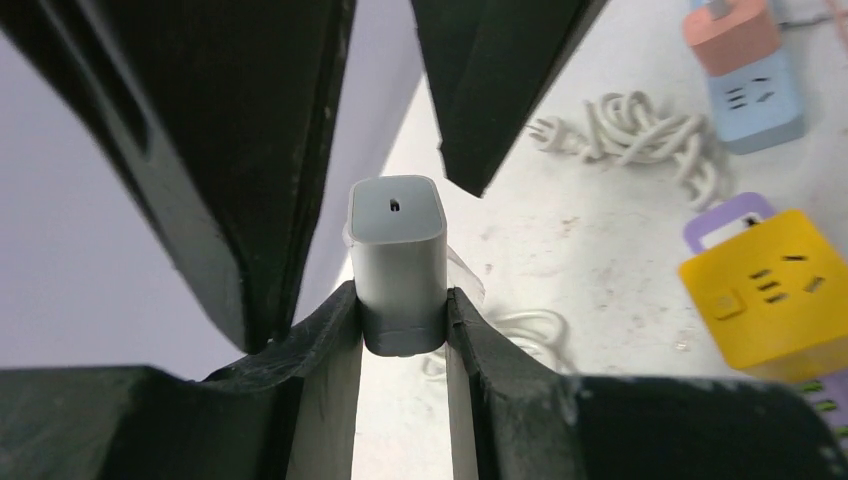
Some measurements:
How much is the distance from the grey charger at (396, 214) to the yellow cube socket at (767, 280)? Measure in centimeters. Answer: 18.2 centimeters
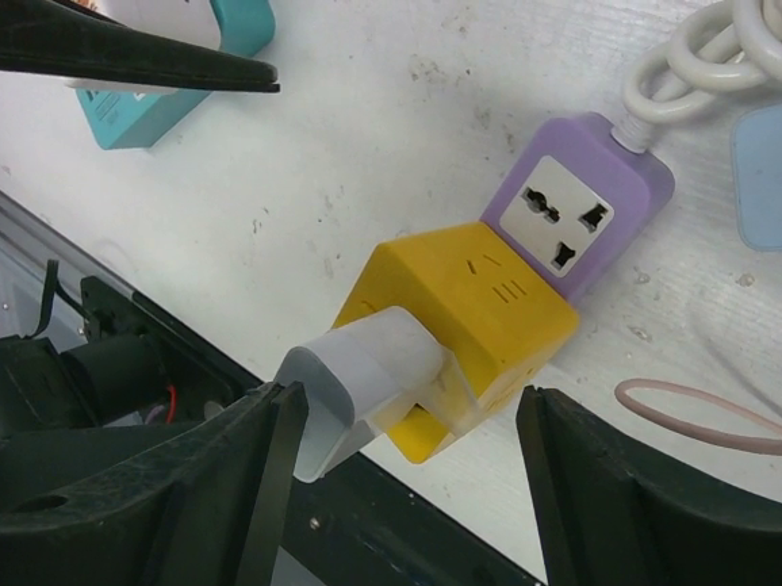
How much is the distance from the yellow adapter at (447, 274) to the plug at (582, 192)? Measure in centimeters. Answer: 5.8 centimeters
